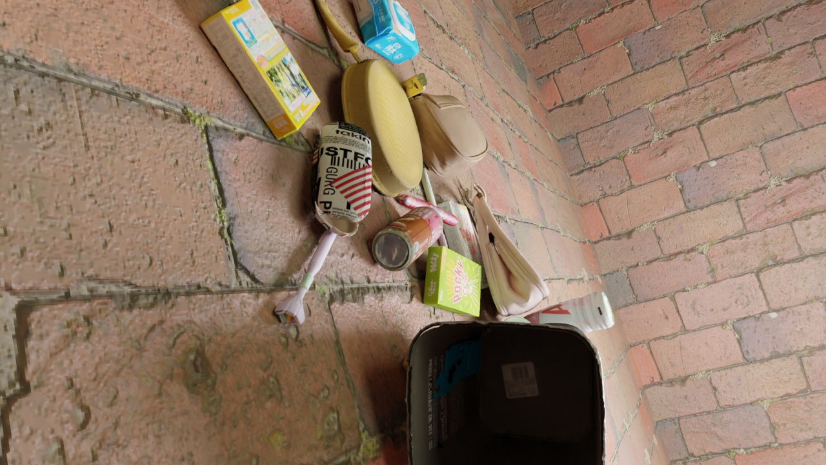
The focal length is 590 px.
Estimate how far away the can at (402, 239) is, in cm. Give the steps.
Edges: (372, 256), (440, 209)
Real span ≈ 11.2 cm
Apparent span = sqrt((440 - 372)^2 + (256 - 209)^2) = 83 px
Distance = focal length * real span / apparent span = 590 * 11.2 / 83 = 79.6 cm
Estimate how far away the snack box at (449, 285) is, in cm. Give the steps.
Edges: (452, 250), (452, 312)
Real span ≈ 9.6 cm
Apparent span = 312 - 250 = 62 px
Distance = focal length * real span / apparent span = 590 * 9.6 / 62 = 91.4 cm
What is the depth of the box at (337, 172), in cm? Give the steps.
Edges: (343, 122), (343, 236)
Real span ≈ 13.4 cm
Apparent span = 236 - 122 = 114 px
Distance = focal length * real span / apparent span = 590 * 13.4 / 114 = 69.4 cm
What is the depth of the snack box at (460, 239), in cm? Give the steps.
Edges: (458, 203), (482, 288)
Real span ≈ 15.5 cm
Apparent span = sqrt((482 - 458)^2 + (288 - 203)^2) = 88 px
Distance = focal length * real span / apparent span = 590 * 15.5 / 88 = 103.9 cm
